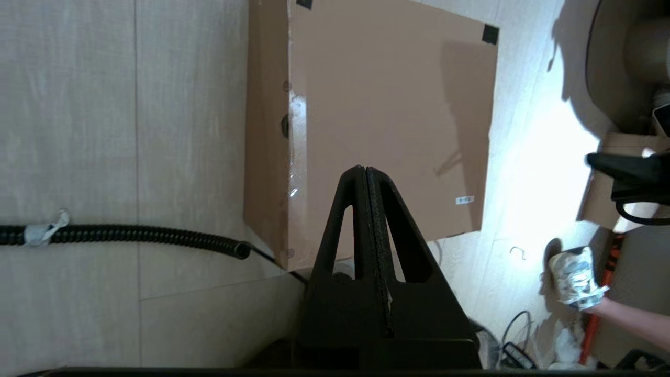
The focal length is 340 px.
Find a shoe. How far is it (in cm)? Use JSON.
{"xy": [571, 263], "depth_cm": 102.8}
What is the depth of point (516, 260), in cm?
97.4
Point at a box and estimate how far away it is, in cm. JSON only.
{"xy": [370, 72], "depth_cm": 39.0}
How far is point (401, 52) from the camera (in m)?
0.41
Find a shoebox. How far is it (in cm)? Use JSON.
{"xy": [624, 144], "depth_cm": 101.5}
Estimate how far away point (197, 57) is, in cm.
41.7
